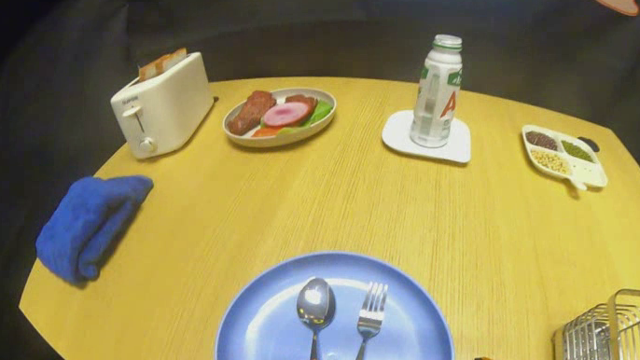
> What's the spatial distance between the blue plate at 267,336 and the spoon at 314,307? Report lengths in centimetres.
5.3
> Is it the spoon at 314,307 or the divided snack tray at 565,156 that's closer to the camera?
spoon
> how far away is the fork at 366,331 from the camera in this shot
Report lengths in centimetres.
22.4
> Estimate how far the fork at 366,331 lies from the divided snack tray at 565,156 in the physical scene. Report lengths in centimetres.
46.5
> For my depth test, please say which of the blue plate at 267,336 and the bottle at 438,91 is the farther object.
bottle
> How do the point at 493,105 and the point at 246,336 compare, which is closer to the camera?
point at 246,336
> Has the point at 610,326 got more than 28 cm of space between it and the camera?
No
